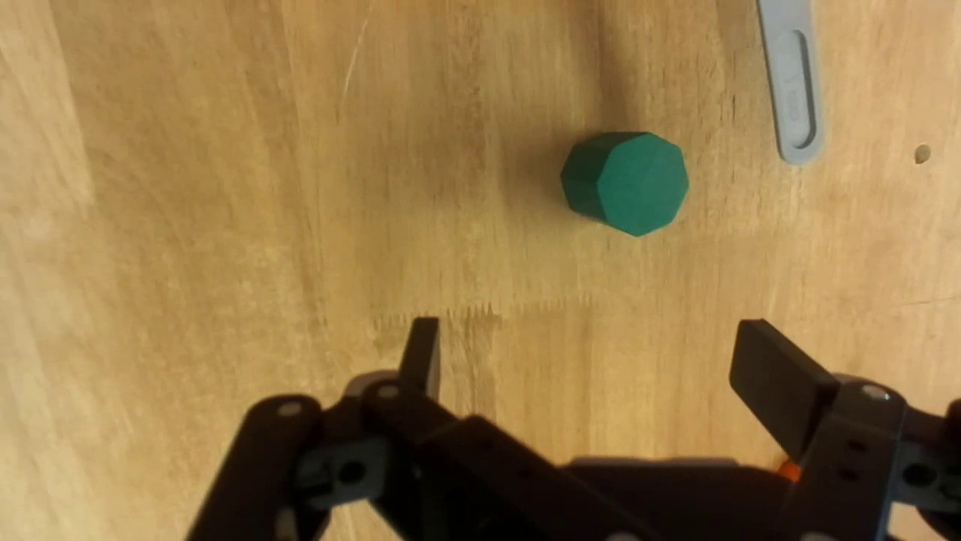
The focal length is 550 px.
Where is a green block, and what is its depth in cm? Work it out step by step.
Position in the image: (625, 173)
Endpoints: (569, 154), (682, 201)
Apparent size = √((682 − 569)² + (201 − 154)²) = 122 px
Actual size ≈ 5.0 cm
Depth = focal length × actual size / apparent size = 550 × 5.0 / 122 = 22.5 cm
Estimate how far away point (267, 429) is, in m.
0.101
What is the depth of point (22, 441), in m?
0.221
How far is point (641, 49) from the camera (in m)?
0.238
